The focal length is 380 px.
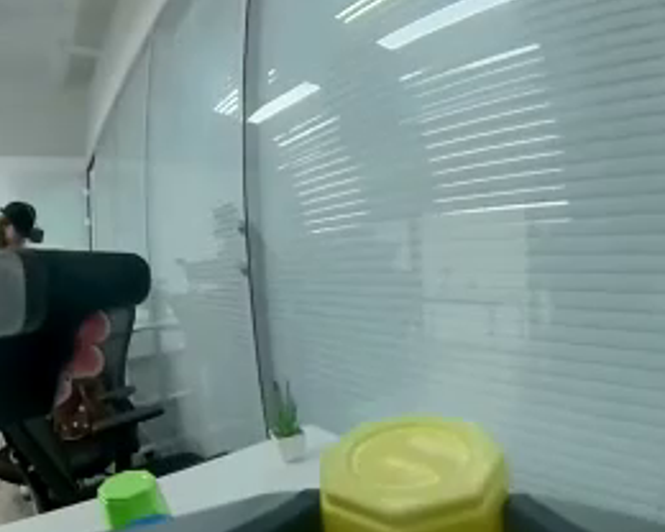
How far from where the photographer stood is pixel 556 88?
0.41 meters

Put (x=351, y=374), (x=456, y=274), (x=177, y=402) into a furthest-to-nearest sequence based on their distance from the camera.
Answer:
(x=177, y=402) → (x=351, y=374) → (x=456, y=274)

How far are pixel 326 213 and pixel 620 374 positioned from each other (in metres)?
0.58

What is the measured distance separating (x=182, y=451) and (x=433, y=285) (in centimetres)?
169.4

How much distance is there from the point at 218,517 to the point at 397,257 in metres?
0.57

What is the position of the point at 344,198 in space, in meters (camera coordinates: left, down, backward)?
(-0.020, -0.125, -0.717)

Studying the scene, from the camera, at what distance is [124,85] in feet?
7.64

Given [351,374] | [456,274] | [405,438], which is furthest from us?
[351,374]

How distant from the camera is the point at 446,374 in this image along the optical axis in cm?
55.6

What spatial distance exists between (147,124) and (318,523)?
6.830ft

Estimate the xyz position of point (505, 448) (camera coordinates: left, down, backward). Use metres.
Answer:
(-0.242, 0.262, -0.477)

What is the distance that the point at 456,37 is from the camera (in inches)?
20.42

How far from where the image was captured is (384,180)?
638 millimetres

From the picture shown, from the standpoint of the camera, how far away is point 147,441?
79.16 inches

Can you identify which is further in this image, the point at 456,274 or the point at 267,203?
the point at 267,203

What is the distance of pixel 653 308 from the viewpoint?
334mm

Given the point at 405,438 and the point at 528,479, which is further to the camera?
the point at 528,479

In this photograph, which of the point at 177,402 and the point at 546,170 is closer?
the point at 546,170

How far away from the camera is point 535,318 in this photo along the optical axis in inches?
17.49

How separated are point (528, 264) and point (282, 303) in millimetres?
587

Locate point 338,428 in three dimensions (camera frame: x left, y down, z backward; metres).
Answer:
(-0.006, 0.342, -0.775)

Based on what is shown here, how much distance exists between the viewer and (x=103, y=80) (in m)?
2.98

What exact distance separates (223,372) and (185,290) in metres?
0.38
